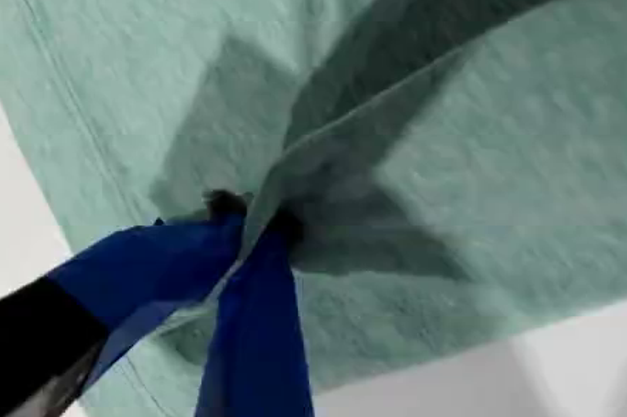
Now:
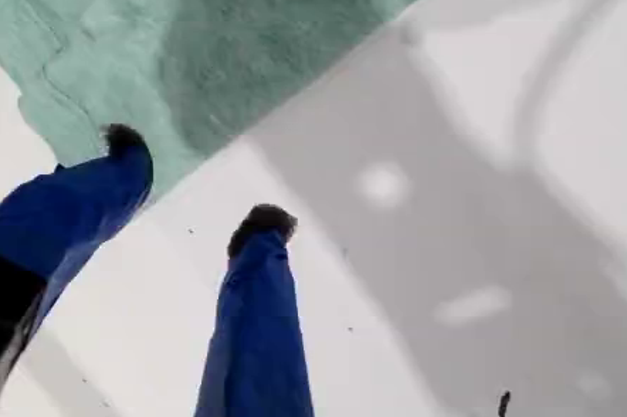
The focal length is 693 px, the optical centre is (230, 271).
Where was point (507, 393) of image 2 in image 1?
out of view
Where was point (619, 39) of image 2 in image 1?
out of view
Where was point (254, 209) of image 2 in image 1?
out of view
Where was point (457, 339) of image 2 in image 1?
out of view
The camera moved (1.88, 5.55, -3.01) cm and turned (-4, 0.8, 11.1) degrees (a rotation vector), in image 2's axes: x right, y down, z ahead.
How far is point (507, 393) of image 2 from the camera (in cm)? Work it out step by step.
In image 1: out of view, so can't triangulate
Depth ≈ 20.2 cm
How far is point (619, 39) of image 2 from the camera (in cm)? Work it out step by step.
In image 1: out of view, so can't triangulate
Depth ≈ 14.4 cm
